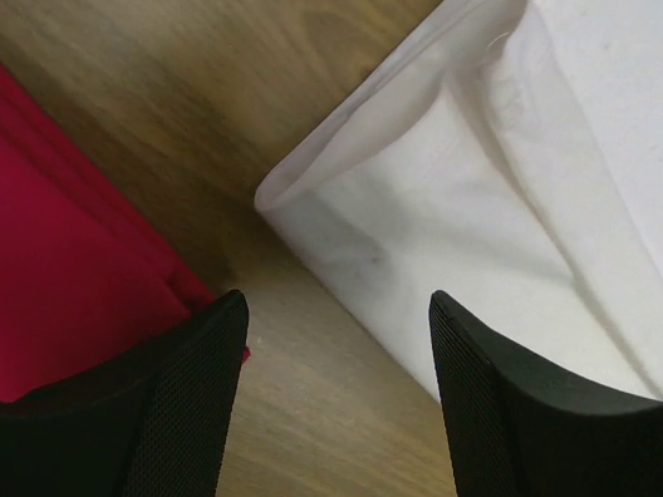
Q1. Not the pixel distance, the real one: how far is point x=545, y=336 from point x=67, y=83?
A1. 7.7 in.

Q2. Which object lies further away from the lens, point x=330, y=306 or point x=133, y=4?
A2. Point x=330, y=306.

Q3. What's the camera depth reading for point x=285, y=182?
A3. 6.1 in.

